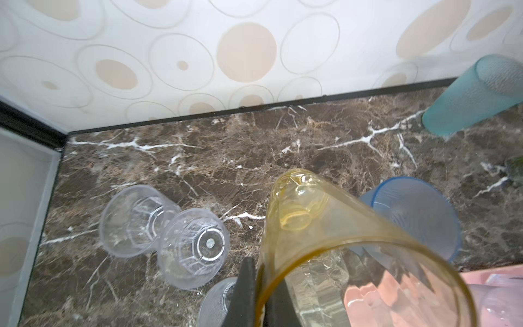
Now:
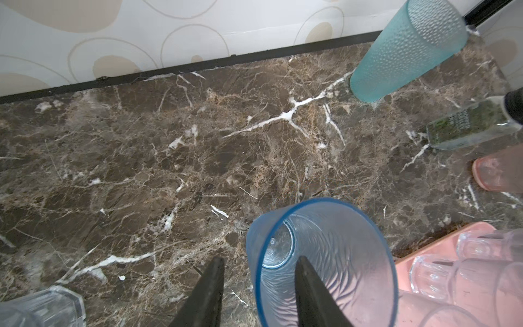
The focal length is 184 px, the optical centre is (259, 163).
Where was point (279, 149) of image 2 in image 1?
[359, 162]
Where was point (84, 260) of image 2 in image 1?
[231, 211]
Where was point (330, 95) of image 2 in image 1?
[403, 127]
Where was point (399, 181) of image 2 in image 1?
[472, 204]
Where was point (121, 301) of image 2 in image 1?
[249, 241]
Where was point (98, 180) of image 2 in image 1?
[240, 166]
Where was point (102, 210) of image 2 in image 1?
[242, 184]
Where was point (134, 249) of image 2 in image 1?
[258, 211]
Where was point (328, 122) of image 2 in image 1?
[402, 147]
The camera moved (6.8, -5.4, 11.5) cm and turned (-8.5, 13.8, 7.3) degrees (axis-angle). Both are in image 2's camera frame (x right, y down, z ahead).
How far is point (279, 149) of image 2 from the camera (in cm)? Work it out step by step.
In image 1: (359, 162)
Lens distortion: small
With the camera's turn undone = (359, 162) rotated by (8.5, -13.8, -7.3) degrees = (306, 127)
Disparity in x = 306 − 279 = 27 px
Pixels from centre = 306 − 259 = 47 px
Depth = (focal length × move right − pixels from centre × move ahead) ÷ disparity = (184 × 6.8 − 47 × 11.5) ÷ 27 = (1251.2 − 540.5) ÷ 27 = 710.7 ÷ 27 = 26.3 cm
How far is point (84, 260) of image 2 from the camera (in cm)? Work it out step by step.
In image 1: (231, 211)
Lens distortion: small, but non-square pixels can throw off triangulation
Depth by eye ≈ 19.6 cm
